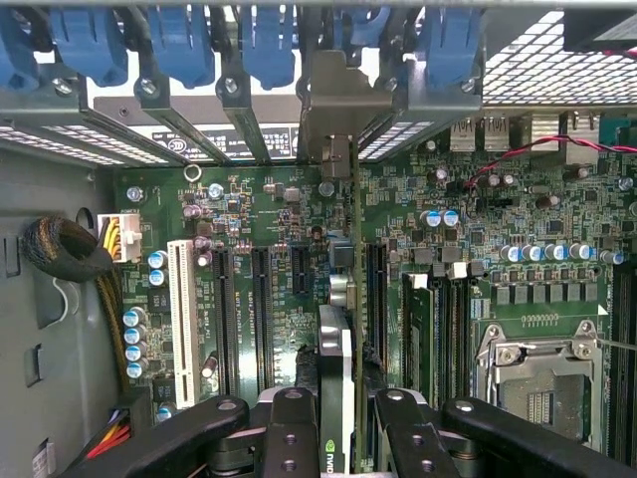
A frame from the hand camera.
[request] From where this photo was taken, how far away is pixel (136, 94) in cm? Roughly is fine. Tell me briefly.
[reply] From the viewpoint of this photo, pixel (136, 94) is 10 cm away.
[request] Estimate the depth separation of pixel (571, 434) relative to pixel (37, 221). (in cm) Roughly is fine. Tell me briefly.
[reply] Pixel (571, 434) sits deeper in the scene than pixel (37, 221), by 8 cm.
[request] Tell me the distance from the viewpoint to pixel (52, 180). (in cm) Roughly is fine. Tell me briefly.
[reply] Looking through the camera, pixel (52, 180) is about 16 cm away.
